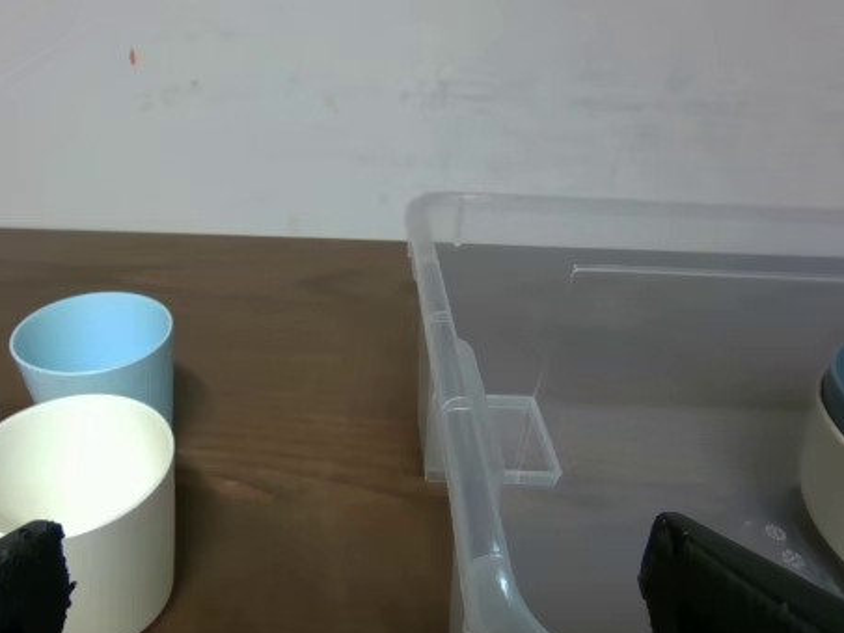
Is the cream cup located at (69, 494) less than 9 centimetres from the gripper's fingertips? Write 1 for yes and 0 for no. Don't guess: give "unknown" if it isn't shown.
0
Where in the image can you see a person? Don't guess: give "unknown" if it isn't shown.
unknown
